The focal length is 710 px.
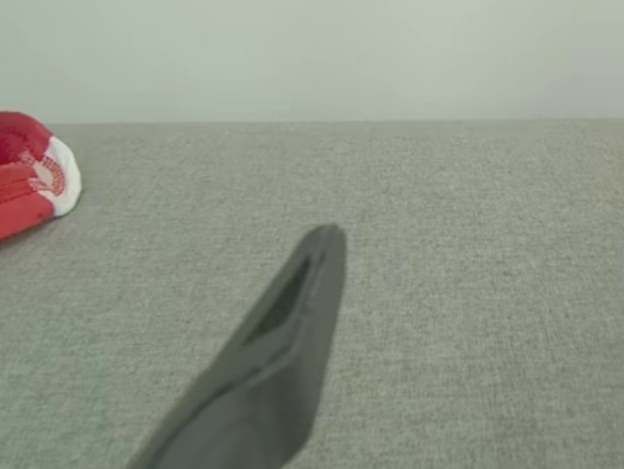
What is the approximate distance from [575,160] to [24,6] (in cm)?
38.9

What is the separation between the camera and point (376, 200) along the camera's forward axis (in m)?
0.281

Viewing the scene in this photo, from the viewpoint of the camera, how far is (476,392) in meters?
0.189

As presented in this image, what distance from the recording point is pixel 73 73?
533 millimetres

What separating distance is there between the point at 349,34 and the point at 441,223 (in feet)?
0.901

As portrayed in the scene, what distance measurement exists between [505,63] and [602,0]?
0.270 ft

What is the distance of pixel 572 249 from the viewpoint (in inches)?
9.40

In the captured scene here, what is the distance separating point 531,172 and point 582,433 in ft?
0.475

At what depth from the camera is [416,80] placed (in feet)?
1.674

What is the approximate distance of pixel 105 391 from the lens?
0.210 meters

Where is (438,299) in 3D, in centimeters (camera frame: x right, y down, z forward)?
(4.0, 2.1, 22.3)

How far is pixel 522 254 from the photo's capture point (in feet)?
0.784

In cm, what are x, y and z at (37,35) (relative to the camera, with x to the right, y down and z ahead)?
(-18.1, -13.5, 52.2)

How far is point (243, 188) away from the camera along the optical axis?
0.987 feet

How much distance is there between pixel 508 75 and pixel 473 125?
0.551 ft

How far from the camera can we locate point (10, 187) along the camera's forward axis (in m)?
0.283

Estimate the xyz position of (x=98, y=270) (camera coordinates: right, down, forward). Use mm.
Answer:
(-70, 12, 260)

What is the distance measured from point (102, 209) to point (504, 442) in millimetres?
187
